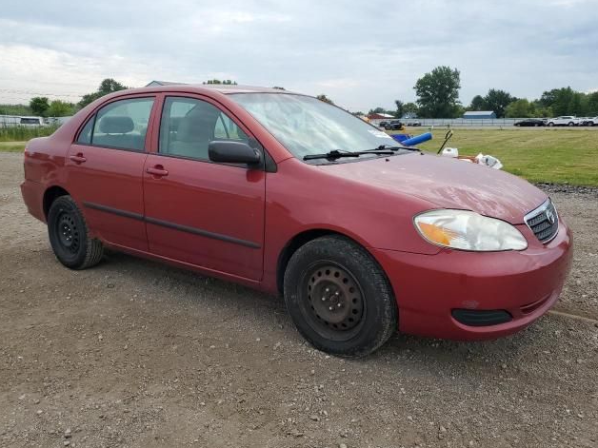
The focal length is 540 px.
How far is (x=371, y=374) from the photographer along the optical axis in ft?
9.89

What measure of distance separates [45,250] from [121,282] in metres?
1.52

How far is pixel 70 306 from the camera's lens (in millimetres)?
4046

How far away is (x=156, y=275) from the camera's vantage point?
4726 mm

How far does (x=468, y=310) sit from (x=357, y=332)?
2.10 feet

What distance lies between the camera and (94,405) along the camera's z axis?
275 centimetres

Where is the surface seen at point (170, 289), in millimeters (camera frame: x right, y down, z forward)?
(-1038, 532, 4371)

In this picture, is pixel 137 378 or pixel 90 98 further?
pixel 90 98

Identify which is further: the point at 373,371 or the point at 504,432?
the point at 373,371

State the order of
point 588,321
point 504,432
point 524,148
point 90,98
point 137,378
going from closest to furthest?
1. point 504,432
2. point 137,378
3. point 588,321
4. point 524,148
5. point 90,98

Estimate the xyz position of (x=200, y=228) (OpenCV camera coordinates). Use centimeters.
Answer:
(-68, 3, 370)

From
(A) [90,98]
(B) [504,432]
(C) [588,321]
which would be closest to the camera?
(B) [504,432]

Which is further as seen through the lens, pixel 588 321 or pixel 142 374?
pixel 588 321

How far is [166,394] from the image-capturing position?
2847 millimetres

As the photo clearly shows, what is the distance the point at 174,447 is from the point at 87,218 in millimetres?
2705

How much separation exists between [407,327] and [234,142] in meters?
1.50

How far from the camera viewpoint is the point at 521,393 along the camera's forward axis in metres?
2.82

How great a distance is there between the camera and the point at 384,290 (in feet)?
9.60

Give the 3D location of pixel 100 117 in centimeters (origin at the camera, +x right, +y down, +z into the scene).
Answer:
(-169, -91, 460)

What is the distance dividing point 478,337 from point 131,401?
1832mm

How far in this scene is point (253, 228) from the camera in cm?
342

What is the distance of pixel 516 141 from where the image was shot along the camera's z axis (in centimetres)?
2671

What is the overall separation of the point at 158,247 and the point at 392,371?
6.58ft
